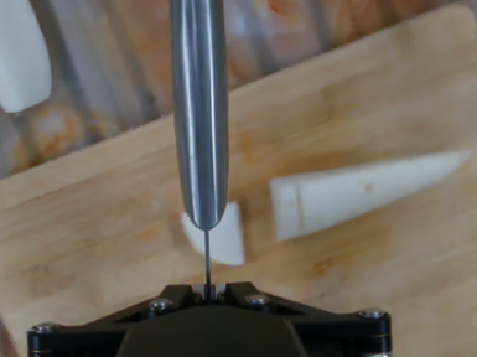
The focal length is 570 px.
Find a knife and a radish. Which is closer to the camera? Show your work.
Knife: at (198, 76), depth: about 14.2 cm
Radish: at (366, 193), depth: about 33.1 cm
Depths: 14.2 < 33.1
Closer to the camera: knife
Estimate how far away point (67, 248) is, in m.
0.360
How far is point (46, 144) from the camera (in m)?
0.377
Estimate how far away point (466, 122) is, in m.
0.345
